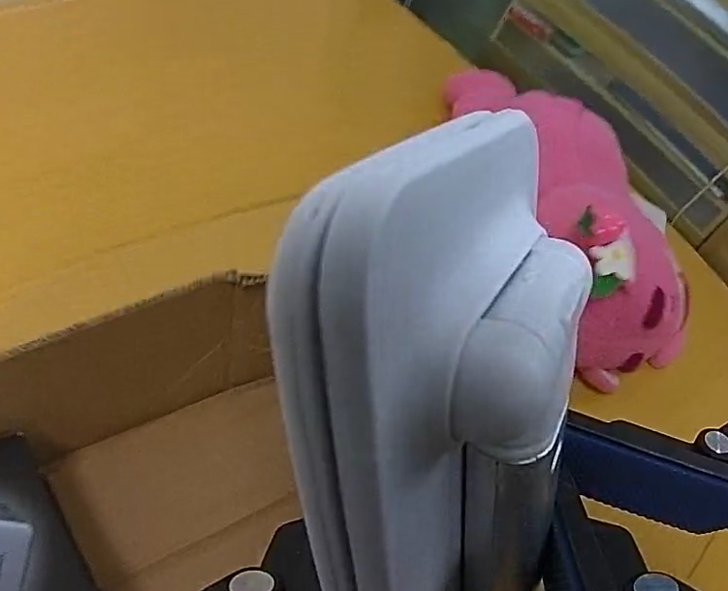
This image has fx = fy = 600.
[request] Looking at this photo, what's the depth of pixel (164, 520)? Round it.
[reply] About 26 cm.
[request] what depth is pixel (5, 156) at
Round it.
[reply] About 37 cm from the camera.
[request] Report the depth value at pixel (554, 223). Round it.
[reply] I'd estimate 39 cm.
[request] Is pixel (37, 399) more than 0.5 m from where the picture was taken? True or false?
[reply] False
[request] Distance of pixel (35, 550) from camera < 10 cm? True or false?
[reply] False
